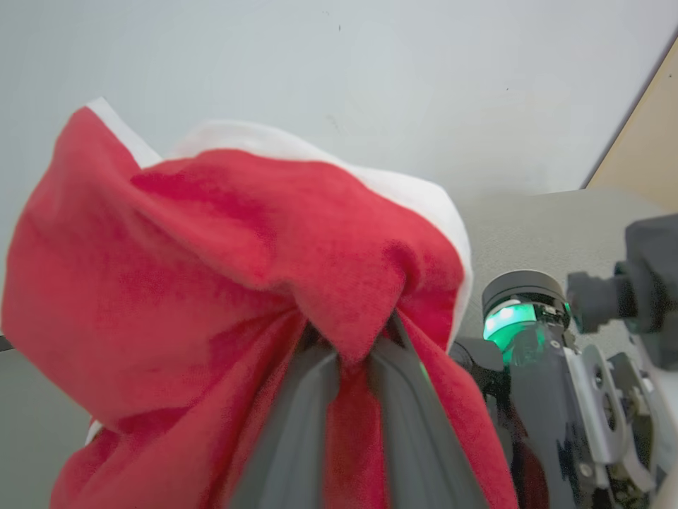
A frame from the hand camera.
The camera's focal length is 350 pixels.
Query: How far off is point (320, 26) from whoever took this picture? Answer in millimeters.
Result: 615 mm
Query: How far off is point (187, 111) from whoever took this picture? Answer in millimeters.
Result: 578 mm
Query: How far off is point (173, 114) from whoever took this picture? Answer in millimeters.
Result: 568 mm
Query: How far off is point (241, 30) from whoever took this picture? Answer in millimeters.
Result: 555 mm
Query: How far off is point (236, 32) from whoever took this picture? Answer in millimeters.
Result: 553 mm
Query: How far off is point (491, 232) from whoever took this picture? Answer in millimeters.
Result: 607 mm
